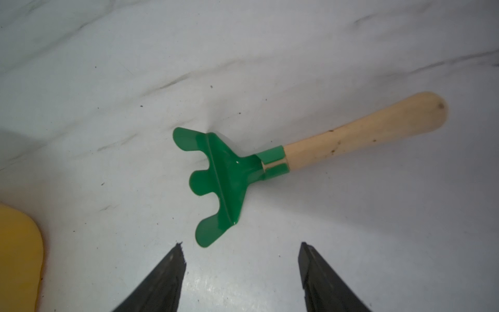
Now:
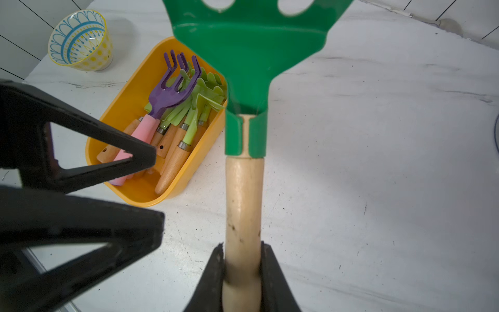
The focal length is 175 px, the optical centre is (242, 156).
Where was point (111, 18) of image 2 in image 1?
out of view
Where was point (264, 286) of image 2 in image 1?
on the gripper
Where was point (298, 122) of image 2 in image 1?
[145, 239]
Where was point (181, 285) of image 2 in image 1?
out of view
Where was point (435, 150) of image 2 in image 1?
[419, 219]
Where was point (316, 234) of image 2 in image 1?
out of view
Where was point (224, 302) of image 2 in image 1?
moved
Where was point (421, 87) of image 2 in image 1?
[356, 73]
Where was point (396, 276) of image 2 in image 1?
out of view
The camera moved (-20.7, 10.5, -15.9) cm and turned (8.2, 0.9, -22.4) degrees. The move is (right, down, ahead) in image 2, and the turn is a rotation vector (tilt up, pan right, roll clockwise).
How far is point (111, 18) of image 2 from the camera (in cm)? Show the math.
Same point in image 1: out of view, so can't triangulate
Depth by eye ≈ 41.0 cm
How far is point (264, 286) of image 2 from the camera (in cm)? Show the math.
Same point in image 1: it moves with the camera, so can't triangulate
Depth by eye ≈ 7.0 cm
